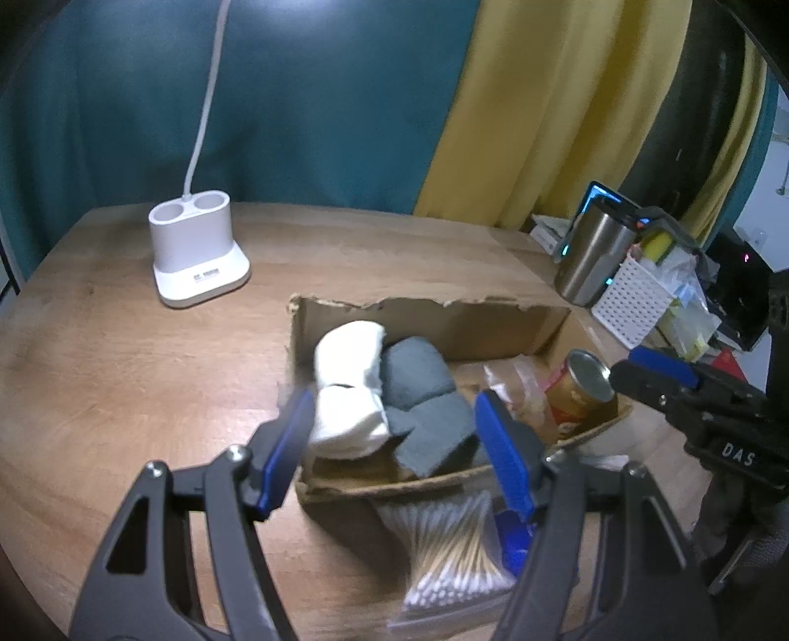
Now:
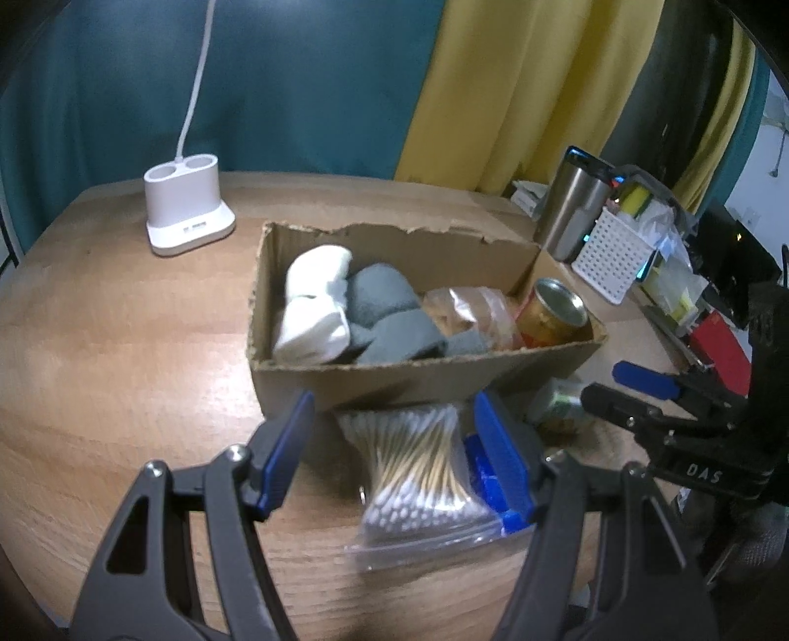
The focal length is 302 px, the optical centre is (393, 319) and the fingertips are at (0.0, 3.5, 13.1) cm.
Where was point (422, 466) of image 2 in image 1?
[459, 551]
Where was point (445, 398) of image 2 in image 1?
[480, 484]
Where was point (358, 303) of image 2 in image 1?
[393, 385]
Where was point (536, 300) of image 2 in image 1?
[568, 375]
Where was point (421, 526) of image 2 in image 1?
[456, 602]
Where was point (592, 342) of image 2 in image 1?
[618, 418]
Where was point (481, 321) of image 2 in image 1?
[515, 399]
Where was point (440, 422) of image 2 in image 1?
[476, 509]
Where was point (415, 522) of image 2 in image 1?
[452, 599]
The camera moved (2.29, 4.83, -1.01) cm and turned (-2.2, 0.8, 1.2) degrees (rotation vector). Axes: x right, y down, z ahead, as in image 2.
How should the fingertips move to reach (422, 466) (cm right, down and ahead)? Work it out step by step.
In image 1: (459, 551)
Lens distortion: too large to triangulate
Depth by eye ≈ 14.6 cm
Right of the camera ≈ 1.5 cm
Down from the camera ≈ 7.7 cm
From the fingertips = (right, down, depth) - fingertips = (1.5, 7.7, 14.6) - (0.0, 3.5, 13.1) = (1.5, 4.2, 1.5) cm
Would closing now pinch that exact spot? no
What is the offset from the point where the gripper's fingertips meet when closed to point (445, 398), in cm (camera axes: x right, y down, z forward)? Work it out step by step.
In image 1: (480, 484)
Lens distortion: too large to triangulate
Depth by eye ≈ 17.9 cm
Right of the camera ≈ 3.2 cm
Down from the camera ≈ 4.8 cm
From the fingertips = (right, down, depth) - fingertips = (3.2, 4.8, 17.9) - (0.0, 3.5, 13.1) = (3.2, 1.3, 4.8) cm
Would closing now pinch that exact spot? no
